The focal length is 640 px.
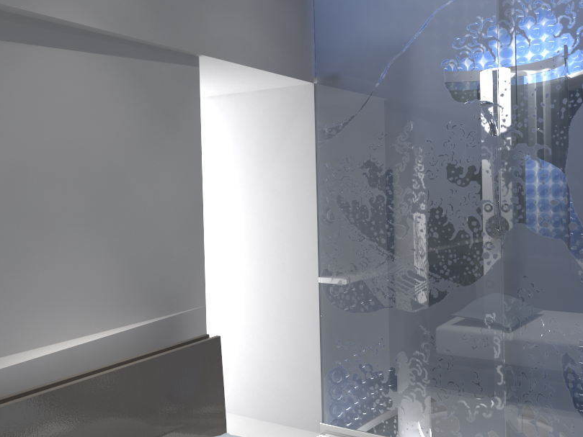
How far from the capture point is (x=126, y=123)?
245 centimetres

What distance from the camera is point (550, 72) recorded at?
2846 millimetres

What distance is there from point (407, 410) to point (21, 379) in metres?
2.06

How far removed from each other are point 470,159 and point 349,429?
1.62m

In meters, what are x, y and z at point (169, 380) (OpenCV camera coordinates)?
(-0.44, 0.59, 2.35)

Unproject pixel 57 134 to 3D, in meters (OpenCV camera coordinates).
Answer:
(-0.81, -0.29, 2.20)

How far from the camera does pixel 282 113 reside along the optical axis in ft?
12.2

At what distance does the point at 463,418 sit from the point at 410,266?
31.1 inches

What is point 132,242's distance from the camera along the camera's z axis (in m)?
2.49

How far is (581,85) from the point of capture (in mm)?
2780

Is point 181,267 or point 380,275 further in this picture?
point 380,275

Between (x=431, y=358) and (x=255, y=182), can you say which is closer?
(x=431, y=358)

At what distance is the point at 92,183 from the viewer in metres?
2.33

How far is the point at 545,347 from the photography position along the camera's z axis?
115 inches

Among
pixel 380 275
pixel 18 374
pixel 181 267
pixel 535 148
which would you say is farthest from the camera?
pixel 380 275

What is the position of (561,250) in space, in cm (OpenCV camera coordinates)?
(121, 14, 287)

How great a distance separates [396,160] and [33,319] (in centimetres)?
194

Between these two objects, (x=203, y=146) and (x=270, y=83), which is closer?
(x=270, y=83)

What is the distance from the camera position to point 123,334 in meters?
2.38

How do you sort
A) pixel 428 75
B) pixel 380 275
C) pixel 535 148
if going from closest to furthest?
pixel 535 148
pixel 428 75
pixel 380 275

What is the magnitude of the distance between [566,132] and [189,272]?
1.77 m

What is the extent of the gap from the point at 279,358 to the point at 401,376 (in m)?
0.79

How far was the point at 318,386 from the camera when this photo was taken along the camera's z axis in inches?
145
